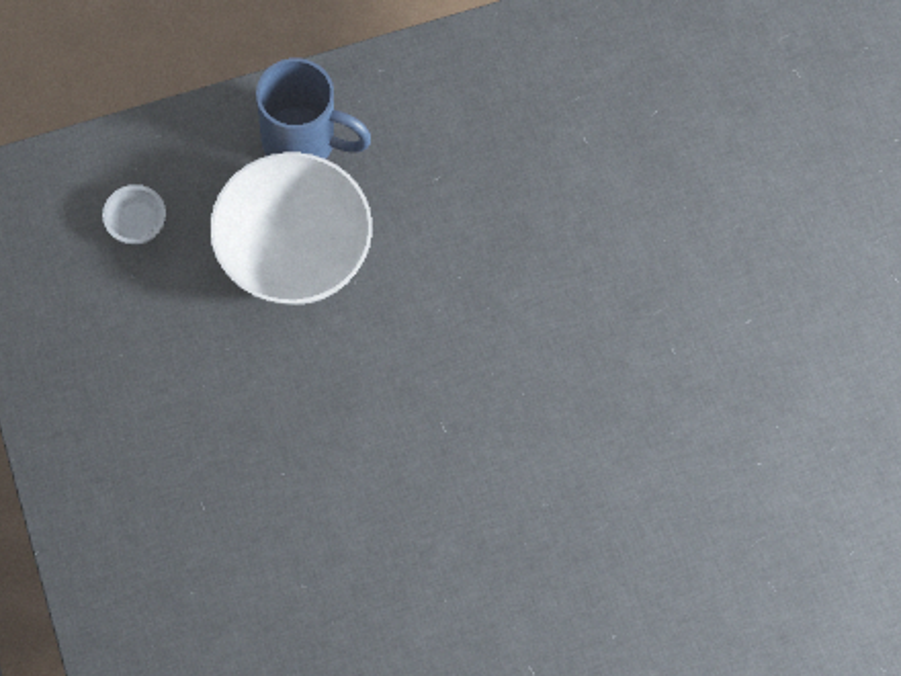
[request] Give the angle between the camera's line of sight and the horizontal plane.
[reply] 72°
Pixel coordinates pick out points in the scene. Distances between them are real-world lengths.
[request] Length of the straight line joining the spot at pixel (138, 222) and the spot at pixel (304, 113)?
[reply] 18.2 centimeters
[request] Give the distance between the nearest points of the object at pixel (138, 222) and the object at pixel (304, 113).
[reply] 10.4 centimeters
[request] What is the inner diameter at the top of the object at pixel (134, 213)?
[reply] 4.7 centimeters
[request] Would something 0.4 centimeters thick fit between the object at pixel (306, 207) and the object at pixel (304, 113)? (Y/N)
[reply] Y
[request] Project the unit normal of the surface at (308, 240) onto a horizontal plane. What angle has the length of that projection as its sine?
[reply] 0°
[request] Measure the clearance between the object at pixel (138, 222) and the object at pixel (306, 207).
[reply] 5.3 centimeters
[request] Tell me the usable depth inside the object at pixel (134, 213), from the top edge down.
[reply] 1.5 centimeters
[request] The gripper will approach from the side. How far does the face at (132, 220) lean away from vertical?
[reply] 89°
